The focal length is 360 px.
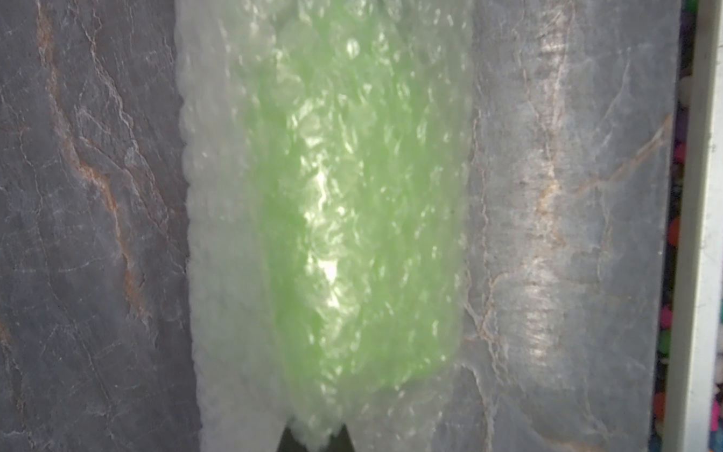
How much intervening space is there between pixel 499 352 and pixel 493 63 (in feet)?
0.383

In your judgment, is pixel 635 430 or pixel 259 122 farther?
pixel 635 430

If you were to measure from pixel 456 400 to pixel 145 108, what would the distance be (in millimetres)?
204

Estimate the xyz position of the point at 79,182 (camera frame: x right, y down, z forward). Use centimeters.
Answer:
(-15.6, -2.2, 18.0)

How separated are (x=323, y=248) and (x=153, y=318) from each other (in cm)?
15.8

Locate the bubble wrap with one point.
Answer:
(222, 193)

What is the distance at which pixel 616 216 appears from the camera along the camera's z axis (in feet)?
0.543

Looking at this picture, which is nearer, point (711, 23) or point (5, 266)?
point (711, 23)

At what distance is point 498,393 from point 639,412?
5.5 centimetres

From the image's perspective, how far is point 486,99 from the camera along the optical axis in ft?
0.542

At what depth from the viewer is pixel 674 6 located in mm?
160

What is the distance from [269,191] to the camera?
0.230ft

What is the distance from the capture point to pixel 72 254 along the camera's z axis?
7.20 inches

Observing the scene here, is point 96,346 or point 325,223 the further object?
point 96,346

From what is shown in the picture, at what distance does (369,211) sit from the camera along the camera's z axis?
7.7cm

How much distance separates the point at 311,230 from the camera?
0.071 m

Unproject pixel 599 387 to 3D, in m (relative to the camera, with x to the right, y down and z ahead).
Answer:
(0.099, 0.064, 0.170)

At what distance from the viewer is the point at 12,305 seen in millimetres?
188

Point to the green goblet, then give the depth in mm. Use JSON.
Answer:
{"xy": [345, 193], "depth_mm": 73}
